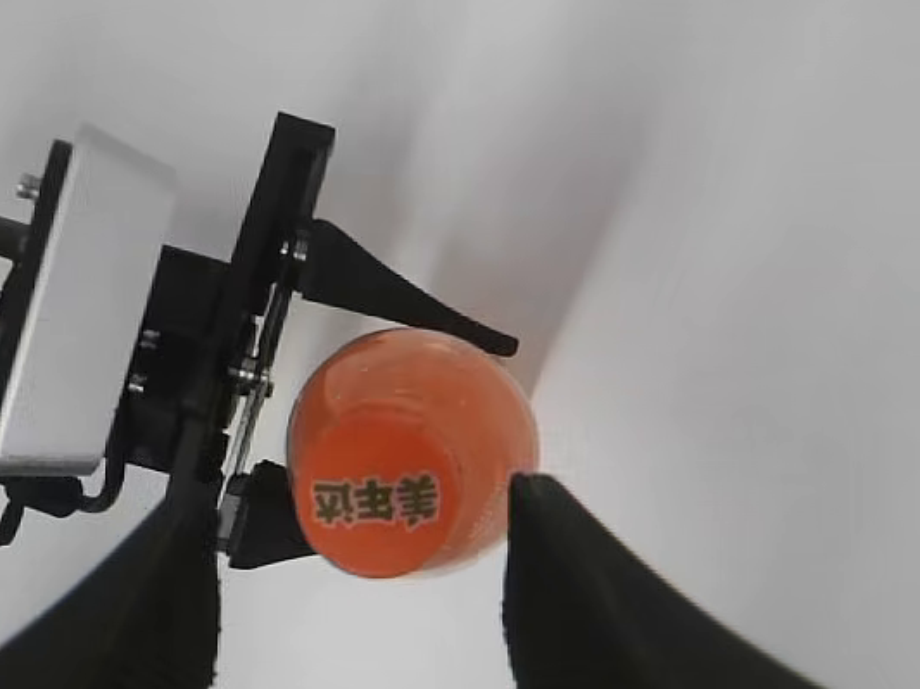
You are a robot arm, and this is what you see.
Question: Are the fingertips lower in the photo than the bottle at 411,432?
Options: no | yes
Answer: yes

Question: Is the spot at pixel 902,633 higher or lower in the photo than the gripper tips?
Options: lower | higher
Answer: lower

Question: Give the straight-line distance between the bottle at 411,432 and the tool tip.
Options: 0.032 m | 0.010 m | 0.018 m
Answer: 0.032 m

